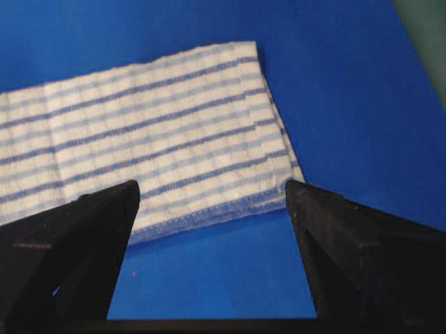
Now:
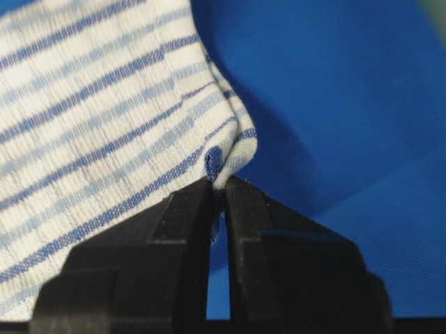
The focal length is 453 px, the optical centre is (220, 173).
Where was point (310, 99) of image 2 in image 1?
[355, 135]
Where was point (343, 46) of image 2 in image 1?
[381, 108]
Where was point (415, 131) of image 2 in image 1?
[419, 167]
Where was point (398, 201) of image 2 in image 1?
[400, 206]
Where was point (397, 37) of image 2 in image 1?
[417, 109]
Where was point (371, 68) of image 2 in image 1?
[397, 124]
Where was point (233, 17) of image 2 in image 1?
[316, 78]
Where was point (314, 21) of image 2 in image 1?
[366, 90]
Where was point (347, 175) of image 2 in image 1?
[371, 184]
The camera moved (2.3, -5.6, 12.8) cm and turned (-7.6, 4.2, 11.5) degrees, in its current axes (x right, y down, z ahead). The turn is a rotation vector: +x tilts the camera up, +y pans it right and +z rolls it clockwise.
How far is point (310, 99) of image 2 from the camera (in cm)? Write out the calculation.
Match in image 1: (355, 135)
Lens distortion: small
Without the rotation = (355, 135) rotated by (7.6, -4.2, -11.5) degrees = (306, 52)
Parallax in y = 52 - 99 = -47 px
Pixels from centre = 52 - 173 = -121 px
Depth = (focal length * move down - pixels from centre * move ahead) / parallax = (453 * (-5.6) - (-121) * 12.8) / (-47) = (-2536.8 - (-1548.8)) / (-47) = -988 / (-47) = 21.0 cm
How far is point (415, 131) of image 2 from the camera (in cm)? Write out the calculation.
Match in image 1: (419, 167)
Lens distortion: small
Without the rotation = (419, 167) rotated by (7.6, -4.2, -11.5) degrees = (373, 72)
Parallax in y = 72 - 131 = -59 px
Pixels from centre = 72 - 173 = -101 px
Depth = (focal length * move down - pixels from centre * move ahead) / parallax = (453 * (-5.6) - (-101) * 12.8) / (-59) = (-2536.8 - (-1292.8)) / (-59) = -1244 / (-59) = 21.1 cm
